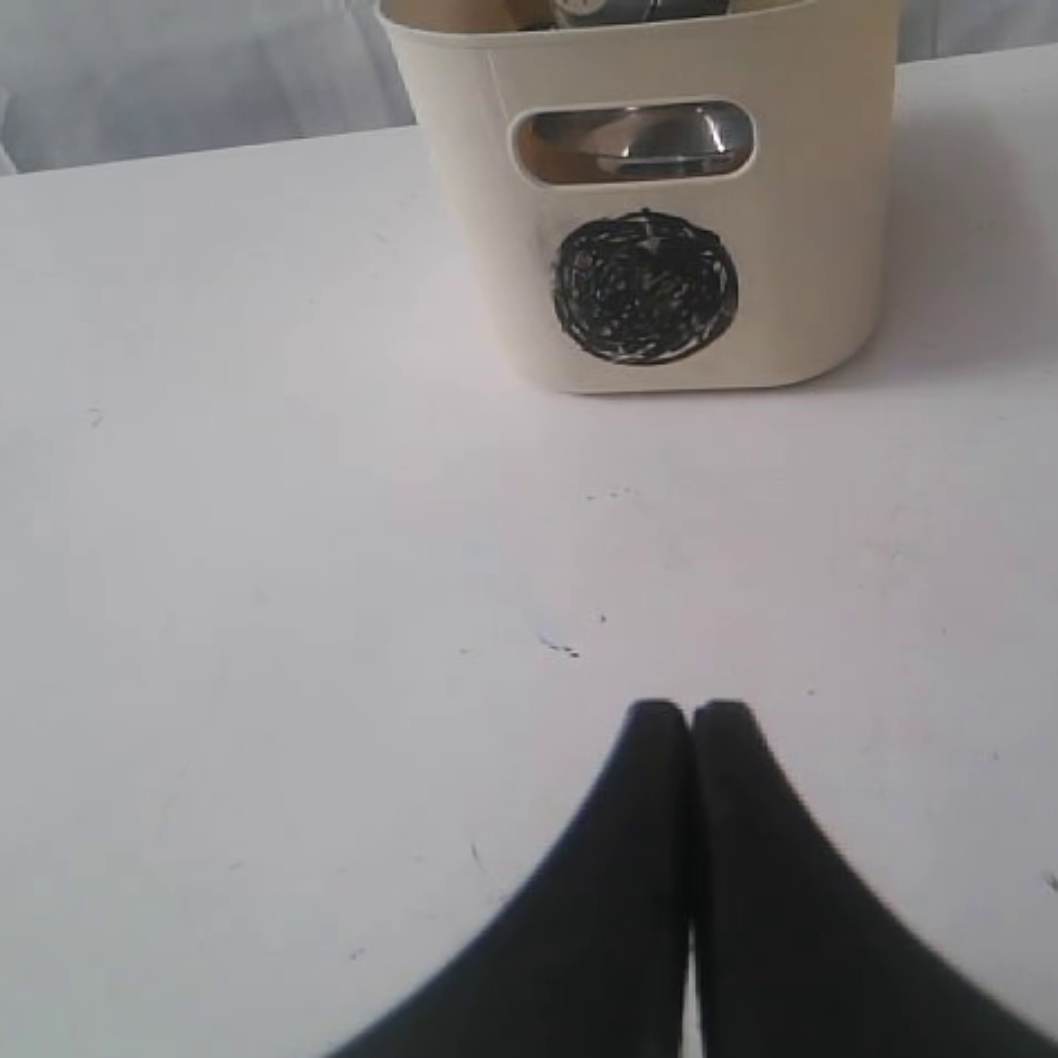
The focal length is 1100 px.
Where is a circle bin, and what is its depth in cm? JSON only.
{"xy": [640, 269], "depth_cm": 38.6}
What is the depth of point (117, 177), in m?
0.674
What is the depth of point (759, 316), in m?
0.398
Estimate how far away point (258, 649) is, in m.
0.346
